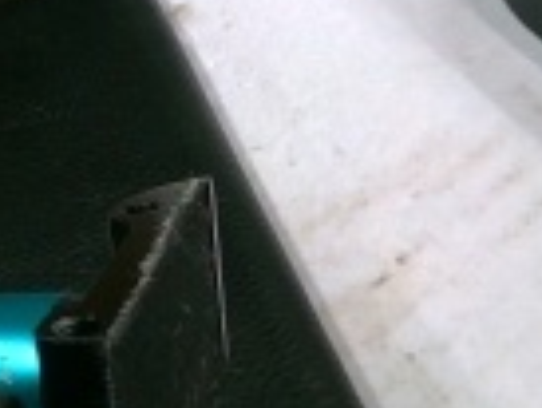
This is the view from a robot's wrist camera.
<question>From where the camera is, is pixel (211, 354) the more distant one compared to pixel (176, 93)? Answer yes or no.</question>
<answer>No.</answer>
<question>Please report how much more distance separates the camera from pixel (69, 77) than from pixel (532, 287). Use meters. Leave out the unit.</question>
<answer>0.070</answer>
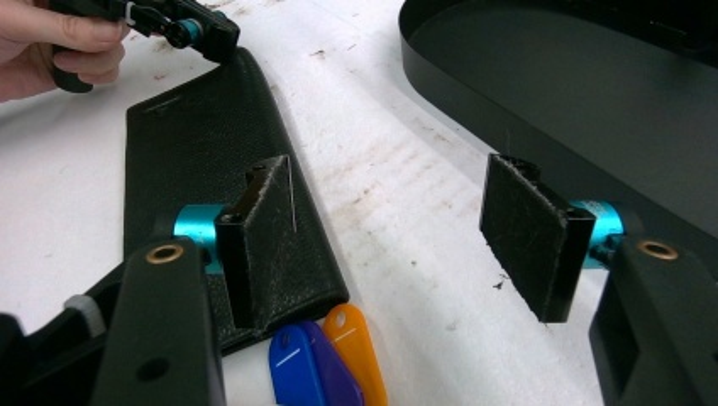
<question>From where the camera is, is pixel (297, 261) the more distant one compared to pixel (60, 225)? Answer yes or no.</question>
<answer>No.</answer>
<question>Please report how much more distance separates the camera from pixel (241, 339) than from pixel (581, 378). Use meters. Leave out the unit.</question>
<answer>0.021</answer>
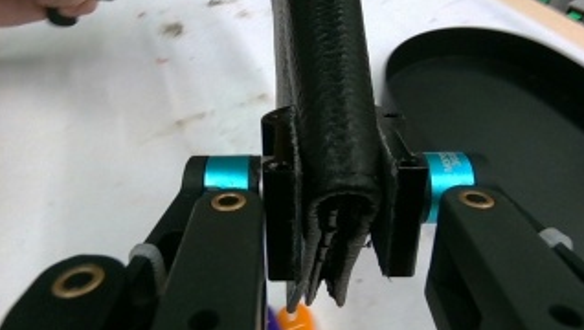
<question>From where the camera is, is pixel (443, 319) the more distant one compared to pixel (118, 307)? Answer yes or no.</question>
<answer>Yes.</answer>
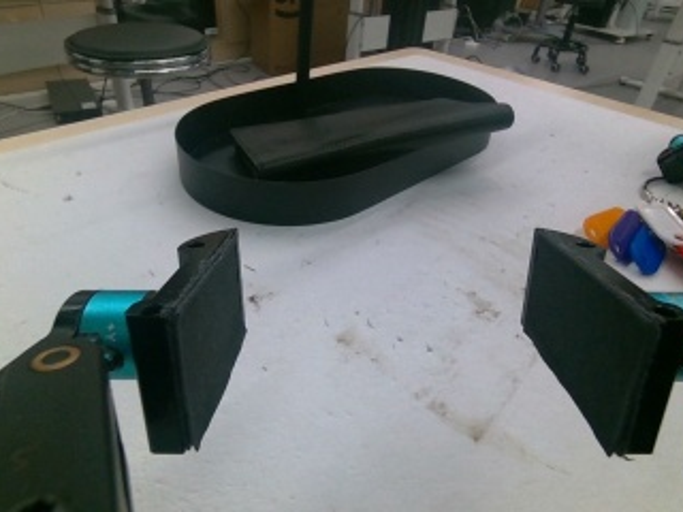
<question>From where the camera is, is pixel (201, 82) the more distant one compared to pixel (634, 278)? Answer yes or no.</question>
<answer>Yes.</answer>
